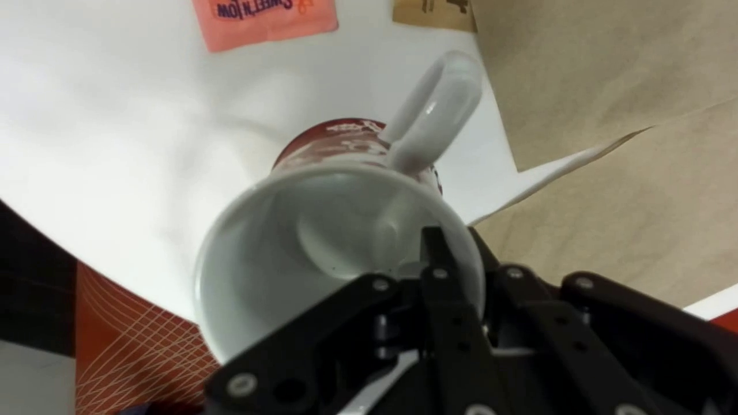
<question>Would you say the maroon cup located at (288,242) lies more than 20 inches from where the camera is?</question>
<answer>nope</answer>
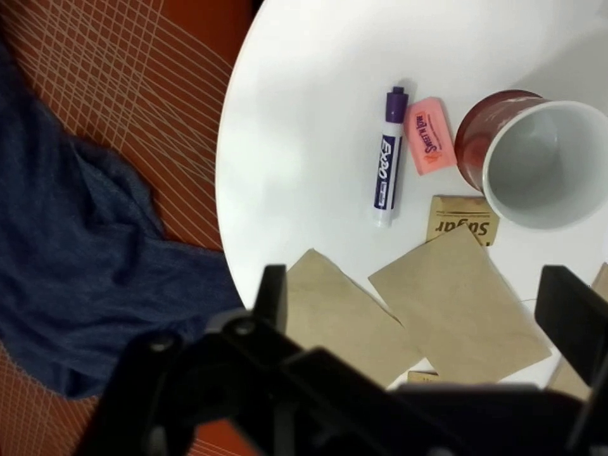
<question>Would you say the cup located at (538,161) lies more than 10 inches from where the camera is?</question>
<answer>yep</answer>
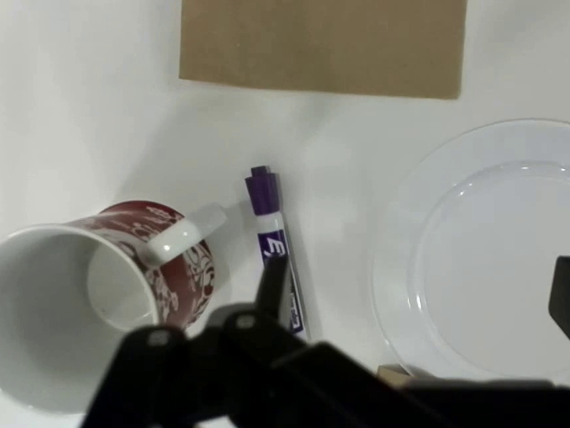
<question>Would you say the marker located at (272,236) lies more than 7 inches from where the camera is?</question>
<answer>yep</answer>
